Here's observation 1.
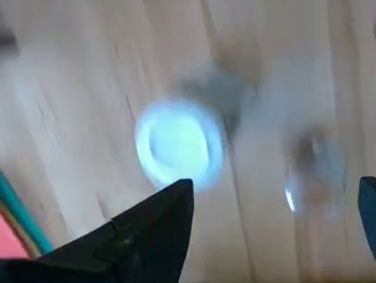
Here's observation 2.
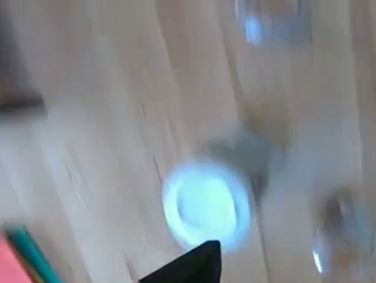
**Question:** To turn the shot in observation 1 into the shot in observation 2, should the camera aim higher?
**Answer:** yes

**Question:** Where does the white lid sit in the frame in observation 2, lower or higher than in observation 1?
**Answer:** lower

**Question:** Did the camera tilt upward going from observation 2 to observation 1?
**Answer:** no

